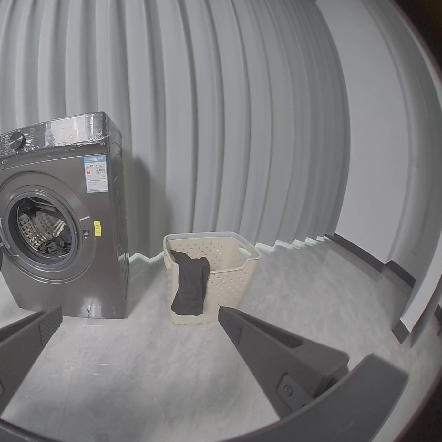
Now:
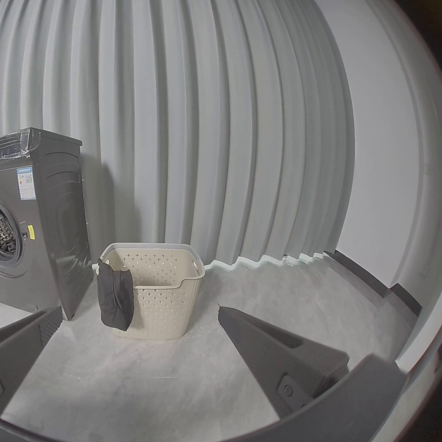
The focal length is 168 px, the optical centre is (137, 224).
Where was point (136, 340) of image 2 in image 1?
[196, 325]
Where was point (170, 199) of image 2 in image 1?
[200, 191]
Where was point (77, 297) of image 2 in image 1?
[126, 293]
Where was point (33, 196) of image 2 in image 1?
[104, 188]
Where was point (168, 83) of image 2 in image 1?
[198, 81]
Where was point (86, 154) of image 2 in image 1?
[123, 147]
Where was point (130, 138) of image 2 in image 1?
[163, 132]
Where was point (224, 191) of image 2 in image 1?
[246, 184]
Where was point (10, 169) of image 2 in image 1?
[73, 158]
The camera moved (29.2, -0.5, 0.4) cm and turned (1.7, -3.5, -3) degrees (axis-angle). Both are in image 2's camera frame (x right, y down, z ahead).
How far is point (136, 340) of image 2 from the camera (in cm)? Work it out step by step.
In image 1: (196, 325)
Lens distortion: too large to triangulate
Depth ~ 65.0 cm
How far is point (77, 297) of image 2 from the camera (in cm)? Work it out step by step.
In image 1: (126, 293)
Lens distortion: too large to triangulate
Depth ~ 82.0 cm
